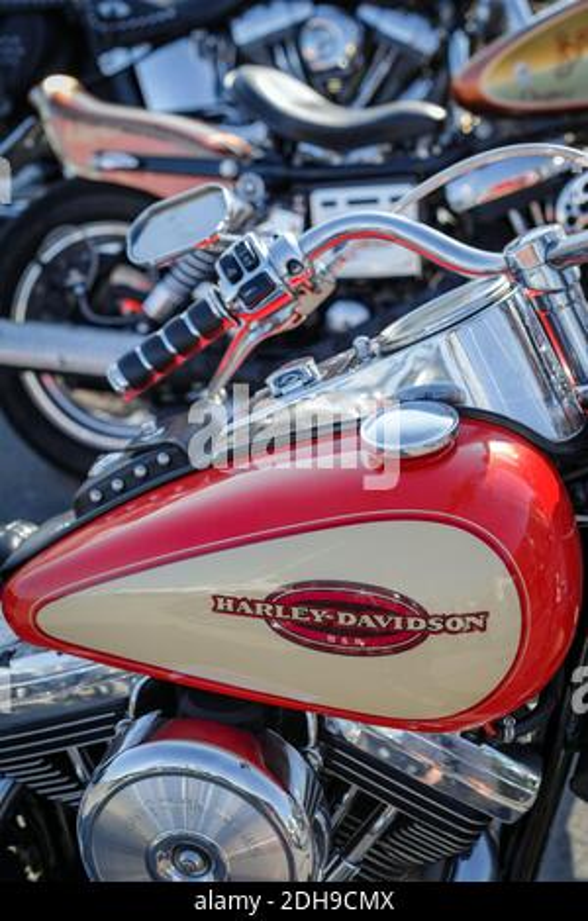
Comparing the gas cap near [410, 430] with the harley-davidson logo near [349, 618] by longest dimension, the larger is the harley-davidson logo.
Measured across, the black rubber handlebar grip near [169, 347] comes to 0.03 metres.
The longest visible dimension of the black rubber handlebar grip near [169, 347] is 0.11 metres.
